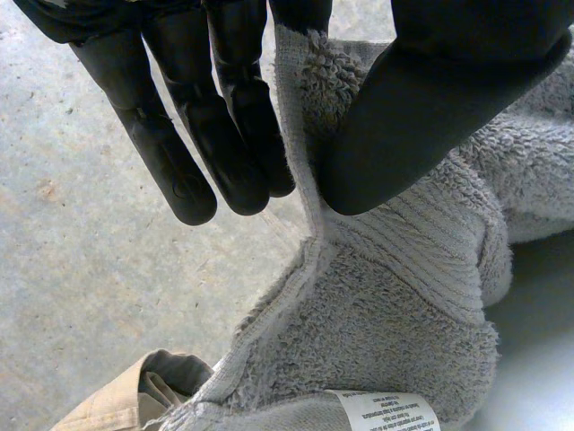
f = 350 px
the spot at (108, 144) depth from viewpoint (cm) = 60.4
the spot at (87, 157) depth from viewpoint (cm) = 59.2
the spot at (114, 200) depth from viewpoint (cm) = 59.8
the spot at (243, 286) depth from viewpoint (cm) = 65.4
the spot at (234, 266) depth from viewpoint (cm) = 65.2
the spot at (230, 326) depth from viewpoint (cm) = 63.9
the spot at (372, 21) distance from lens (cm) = 80.4
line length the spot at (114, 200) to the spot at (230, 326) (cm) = 30.0
